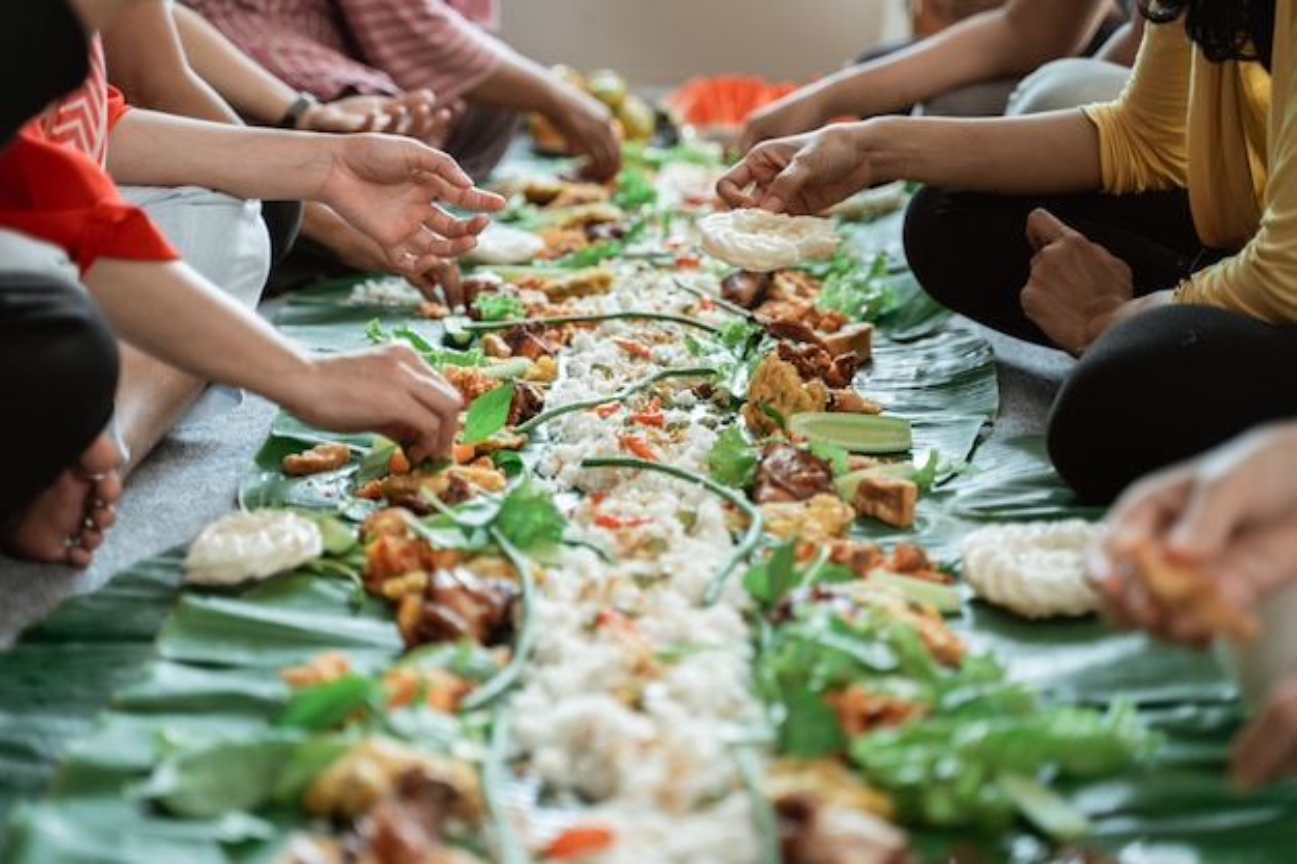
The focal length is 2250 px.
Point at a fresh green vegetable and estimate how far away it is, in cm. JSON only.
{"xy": [591, 320], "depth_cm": 232.3}
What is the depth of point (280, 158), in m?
2.11
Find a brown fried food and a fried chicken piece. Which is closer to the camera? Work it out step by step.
Brown fried food: pixel (458, 610), depth ≈ 163.8 cm
Fried chicken piece: pixel (384, 775), depth ≈ 143.7 cm
Depths: 143.7 < 163.8
Answer: fried chicken piece
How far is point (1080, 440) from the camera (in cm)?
186.0
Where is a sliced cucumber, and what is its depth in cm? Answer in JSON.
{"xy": [854, 432], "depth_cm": 206.0}
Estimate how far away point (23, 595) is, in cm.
175.9
